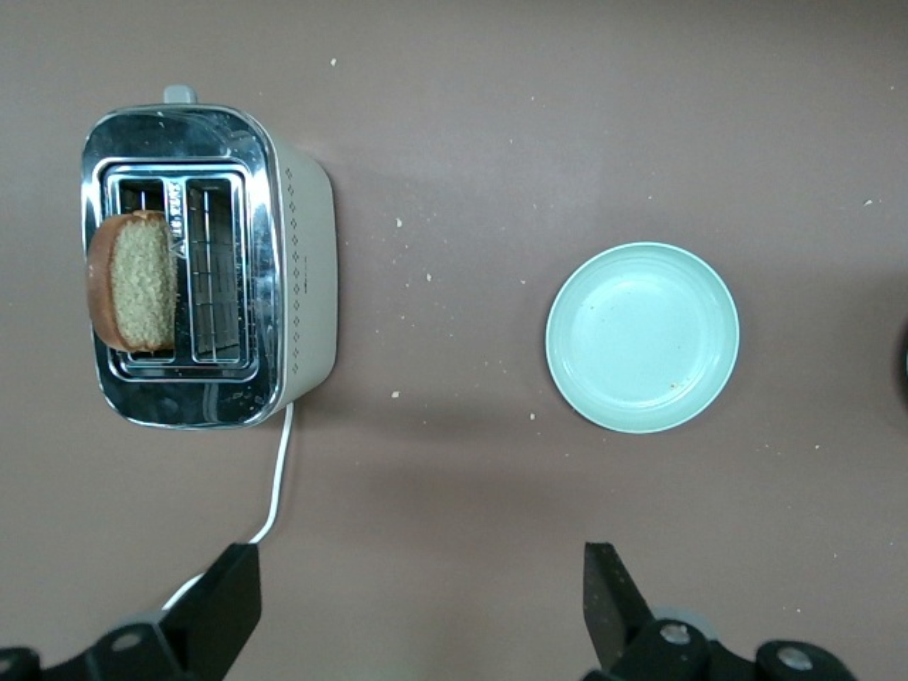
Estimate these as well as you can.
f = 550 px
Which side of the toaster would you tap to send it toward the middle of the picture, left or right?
Left.
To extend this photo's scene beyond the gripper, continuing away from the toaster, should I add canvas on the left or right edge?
Right.
